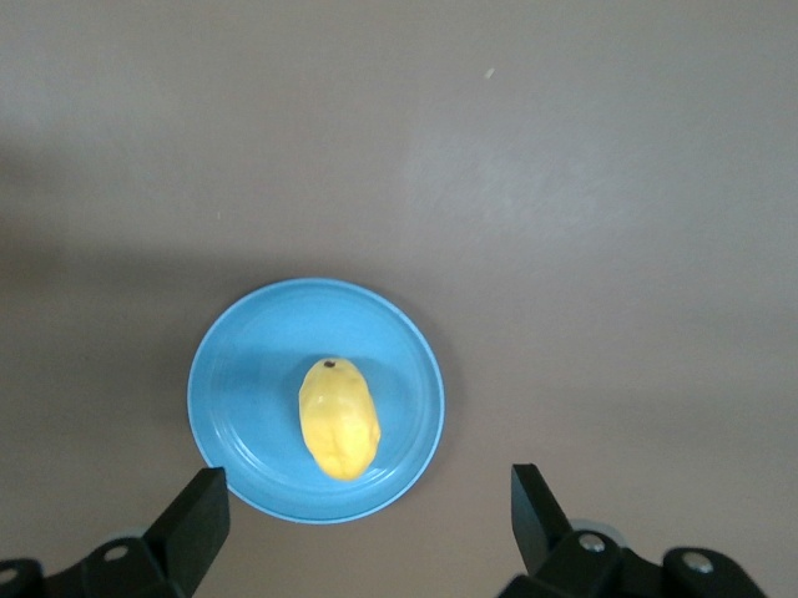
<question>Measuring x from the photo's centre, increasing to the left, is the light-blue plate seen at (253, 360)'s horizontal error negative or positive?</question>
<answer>Positive.</answer>
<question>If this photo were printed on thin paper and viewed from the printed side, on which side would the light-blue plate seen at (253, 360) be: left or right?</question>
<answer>Left.</answer>
